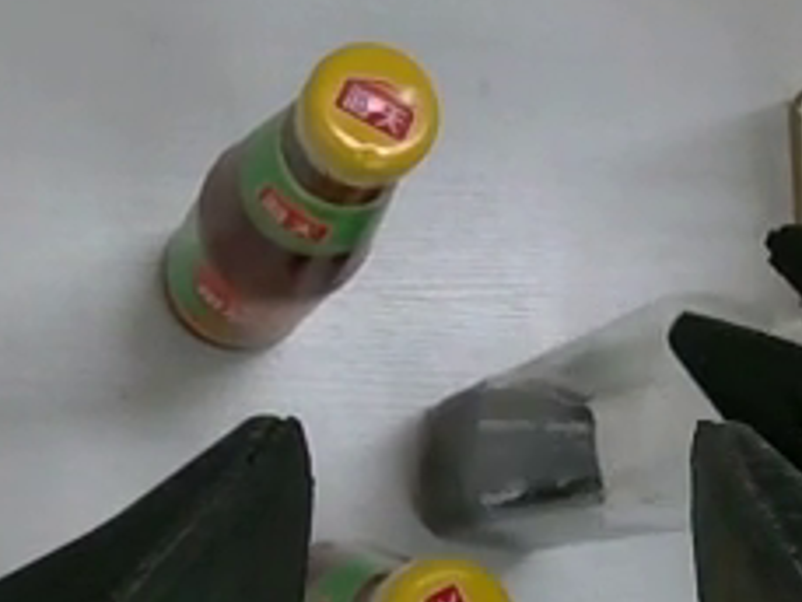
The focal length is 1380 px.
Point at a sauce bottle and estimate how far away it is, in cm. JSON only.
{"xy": [288, 208], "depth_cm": 35.7}
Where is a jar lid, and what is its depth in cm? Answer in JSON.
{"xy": [369, 113], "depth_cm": 32.3}
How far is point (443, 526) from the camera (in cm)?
49.9
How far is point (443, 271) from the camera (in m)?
0.526
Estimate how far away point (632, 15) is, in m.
0.584
